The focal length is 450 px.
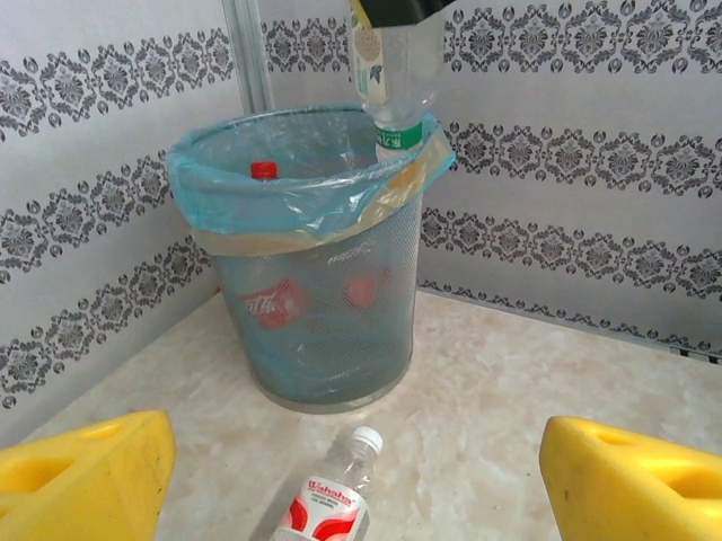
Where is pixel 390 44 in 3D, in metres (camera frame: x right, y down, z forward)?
(0.025, -0.154, 0.296)

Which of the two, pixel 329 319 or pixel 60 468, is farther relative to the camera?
pixel 329 319

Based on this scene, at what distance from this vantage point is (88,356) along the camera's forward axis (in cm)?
57.1

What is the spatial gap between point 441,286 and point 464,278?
0.046 m

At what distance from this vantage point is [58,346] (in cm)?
53.5

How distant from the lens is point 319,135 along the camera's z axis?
55.6cm

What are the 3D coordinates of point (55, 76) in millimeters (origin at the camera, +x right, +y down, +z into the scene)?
(-323, -215, 476)

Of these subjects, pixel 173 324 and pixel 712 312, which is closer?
pixel 712 312

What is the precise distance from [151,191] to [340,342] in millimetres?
358

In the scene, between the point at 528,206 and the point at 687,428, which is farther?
the point at 528,206

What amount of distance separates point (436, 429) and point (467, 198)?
0.338 meters

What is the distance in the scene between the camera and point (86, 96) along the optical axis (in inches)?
19.94

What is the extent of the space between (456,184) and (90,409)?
565 millimetres

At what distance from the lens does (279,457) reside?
1.506 ft

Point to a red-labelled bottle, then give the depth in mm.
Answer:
(326, 507), 346 mm

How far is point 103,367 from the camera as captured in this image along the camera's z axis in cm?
59.3

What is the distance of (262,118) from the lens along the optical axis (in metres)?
0.534

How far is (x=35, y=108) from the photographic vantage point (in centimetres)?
46.6
